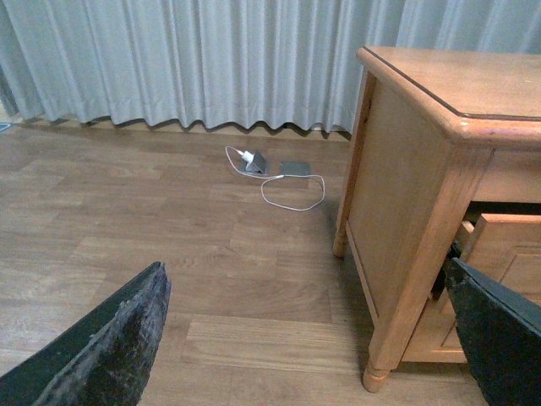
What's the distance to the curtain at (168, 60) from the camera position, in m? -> Maybe 1.485 m.
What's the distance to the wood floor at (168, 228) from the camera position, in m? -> Maybe 1.017 m.
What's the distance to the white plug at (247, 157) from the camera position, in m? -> Maybe 1.377 m.
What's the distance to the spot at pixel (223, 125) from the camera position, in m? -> Maybe 1.716 m.
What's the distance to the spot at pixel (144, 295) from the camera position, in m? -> Maybe 0.083 m.
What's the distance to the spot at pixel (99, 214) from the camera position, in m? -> Maybe 1.064 m.
